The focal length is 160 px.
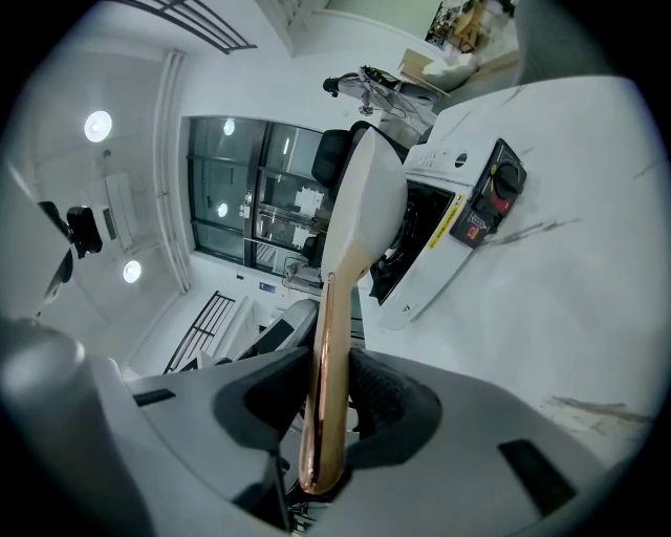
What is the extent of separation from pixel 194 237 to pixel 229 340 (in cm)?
302.4

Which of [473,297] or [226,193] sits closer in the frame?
[473,297]

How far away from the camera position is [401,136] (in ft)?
6.158

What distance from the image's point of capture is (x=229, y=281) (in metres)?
4.077

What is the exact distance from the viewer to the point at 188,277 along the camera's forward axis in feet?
12.895

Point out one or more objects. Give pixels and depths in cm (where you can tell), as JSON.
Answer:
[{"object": "stove", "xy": [461, 221], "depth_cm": 15.5}, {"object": "pan", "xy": [367, 200]}]

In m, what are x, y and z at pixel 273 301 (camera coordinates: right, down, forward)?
(-1.707, 0.864, 4.415)

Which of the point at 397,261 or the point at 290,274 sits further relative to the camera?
the point at 290,274

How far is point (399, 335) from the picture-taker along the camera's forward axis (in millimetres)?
303

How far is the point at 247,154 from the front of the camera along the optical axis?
8.046 ft

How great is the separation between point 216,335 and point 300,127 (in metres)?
4.632

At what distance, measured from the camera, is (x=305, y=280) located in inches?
144.38

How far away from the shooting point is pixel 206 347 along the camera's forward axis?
3123mm

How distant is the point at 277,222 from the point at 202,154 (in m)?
2.350

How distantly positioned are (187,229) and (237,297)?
2.417 m

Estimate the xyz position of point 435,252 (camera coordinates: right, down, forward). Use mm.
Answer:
(140, -27, 191)

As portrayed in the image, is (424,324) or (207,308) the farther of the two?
(207,308)

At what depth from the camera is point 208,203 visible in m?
3.113
